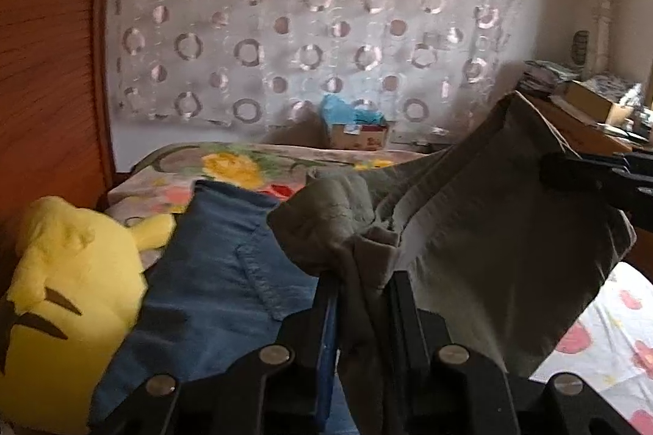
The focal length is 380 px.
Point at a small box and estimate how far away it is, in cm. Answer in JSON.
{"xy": [342, 137], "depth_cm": 186.0}
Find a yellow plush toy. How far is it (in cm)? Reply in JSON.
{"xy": [68, 308], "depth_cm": 37.1}
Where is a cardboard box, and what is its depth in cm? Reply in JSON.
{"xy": [606, 112], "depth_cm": 155.3}
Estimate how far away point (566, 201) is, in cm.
19.7
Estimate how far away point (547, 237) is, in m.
0.188
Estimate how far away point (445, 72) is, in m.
2.025
